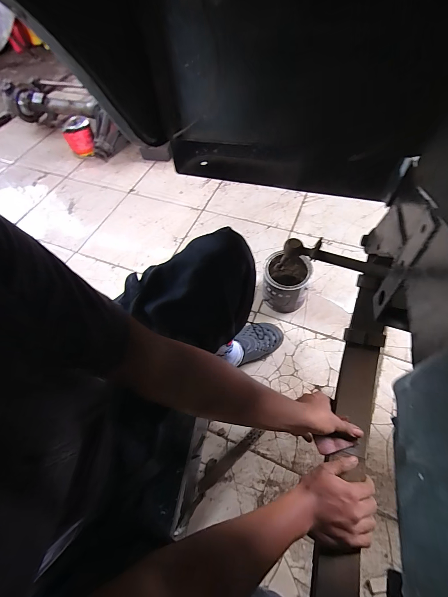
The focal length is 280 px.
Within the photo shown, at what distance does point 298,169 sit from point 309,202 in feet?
2.598

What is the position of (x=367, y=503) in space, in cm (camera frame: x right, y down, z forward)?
(23.5, 33.5, 45.3)

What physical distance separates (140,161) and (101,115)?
0.845 ft

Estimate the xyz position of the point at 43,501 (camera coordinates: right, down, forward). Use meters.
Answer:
(-0.185, 0.208, 0.284)

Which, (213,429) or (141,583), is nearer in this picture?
(141,583)

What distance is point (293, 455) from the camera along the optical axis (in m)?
0.726

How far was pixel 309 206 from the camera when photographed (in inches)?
47.74

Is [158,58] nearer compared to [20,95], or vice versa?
[158,58]

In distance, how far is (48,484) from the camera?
0.958 feet

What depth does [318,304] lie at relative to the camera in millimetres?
951

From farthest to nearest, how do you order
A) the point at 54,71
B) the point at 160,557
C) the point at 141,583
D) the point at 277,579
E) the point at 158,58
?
the point at 54,71
the point at 277,579
the point at 158,58
the point at 160,557
the point at 141,583

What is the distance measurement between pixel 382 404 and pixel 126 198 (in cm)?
128.8

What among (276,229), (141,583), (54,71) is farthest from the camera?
(54,71)

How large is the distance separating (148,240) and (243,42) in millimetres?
897

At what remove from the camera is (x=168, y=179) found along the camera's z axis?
132.5 cm

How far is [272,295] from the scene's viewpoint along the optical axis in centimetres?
88.4

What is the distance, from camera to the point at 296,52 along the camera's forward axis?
31.2 centimetres

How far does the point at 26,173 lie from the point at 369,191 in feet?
5.287

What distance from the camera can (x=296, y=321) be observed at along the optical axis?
3.069 feet

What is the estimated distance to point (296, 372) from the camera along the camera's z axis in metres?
0.844

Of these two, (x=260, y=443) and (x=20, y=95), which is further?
(x=20, y=95)

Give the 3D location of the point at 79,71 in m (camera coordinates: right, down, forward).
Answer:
(-0.153, -0.241, 0.294)

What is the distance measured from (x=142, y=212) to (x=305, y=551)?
49.61 inches
